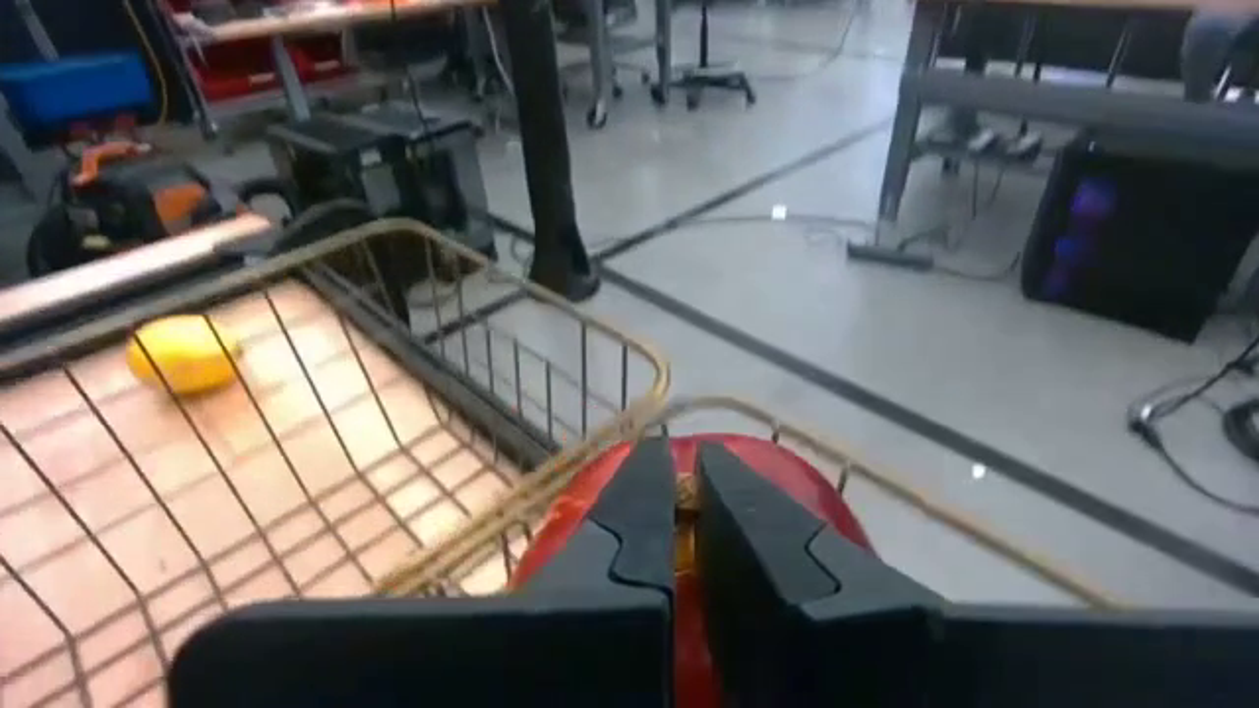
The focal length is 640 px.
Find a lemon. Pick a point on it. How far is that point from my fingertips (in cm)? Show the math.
Where the fingertips would meet: pixel (695, 465), depth ~ 10.9 cm
Lemon: pixel (185, 351), depth ~ 41.6 cm
Ahead = object depth - fingertip depth = 41.6 - 10.9 = 30.7 cm
Right of the fingertips ~ -30.5 cm
Down from the fingertips ~ -2.2 cm
Straight-line distance = sqrt(ahead**2 + right**2 + down**2) = sqrt(30.7**2 + (-30.5)**2 + (-2.2)**2) = 43.3 cm
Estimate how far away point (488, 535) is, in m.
0.183
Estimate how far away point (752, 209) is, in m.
2.666
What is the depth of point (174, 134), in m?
3.585
